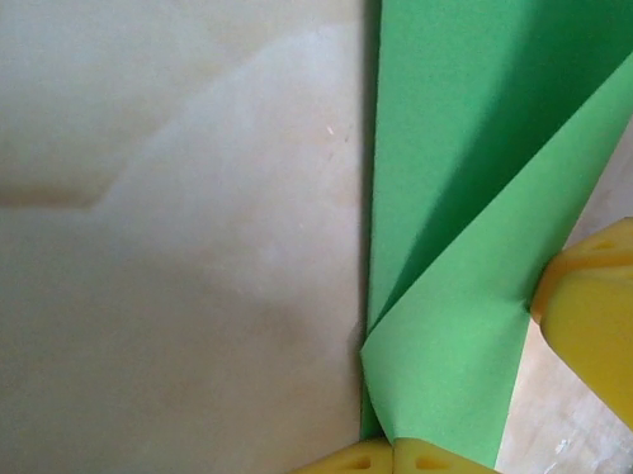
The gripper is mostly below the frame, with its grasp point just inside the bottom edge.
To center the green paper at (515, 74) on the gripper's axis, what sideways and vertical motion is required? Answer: right 2.0 centimeters, then up 6.7 centimeters
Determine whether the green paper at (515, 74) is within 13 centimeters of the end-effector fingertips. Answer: yes
